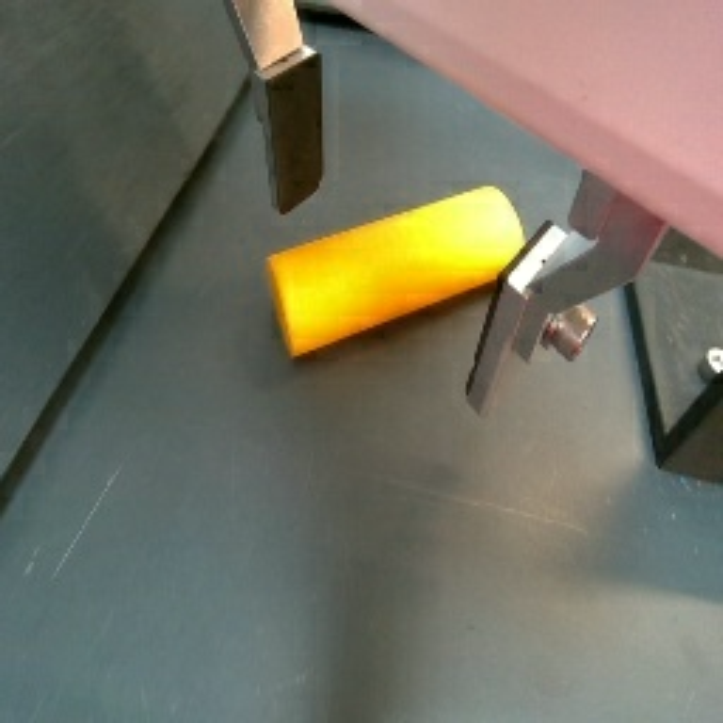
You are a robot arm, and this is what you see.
Prompt: Does the gap between the lens and the spot at pixel <94, 650> exceed 7 cm?
Response: Yes

Prompt: What distance is the spot at pixel <538, 569> from the camera at?
Response: 13.6 cm

Prompt: What's the depth to the spot at pixel <357, 602>?
Response: 13.0 cm

